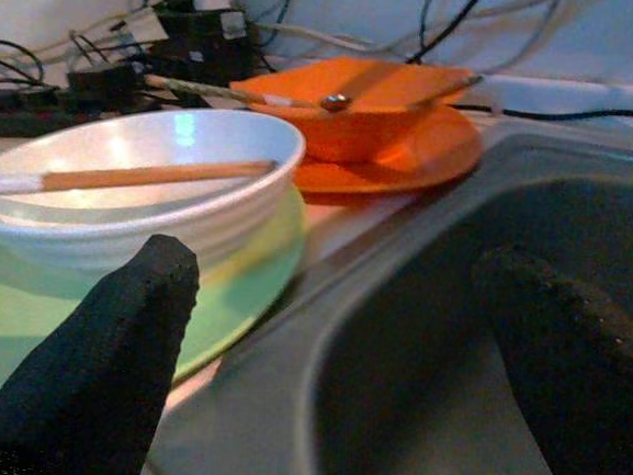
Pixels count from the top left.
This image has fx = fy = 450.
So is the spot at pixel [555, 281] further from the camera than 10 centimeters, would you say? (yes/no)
no
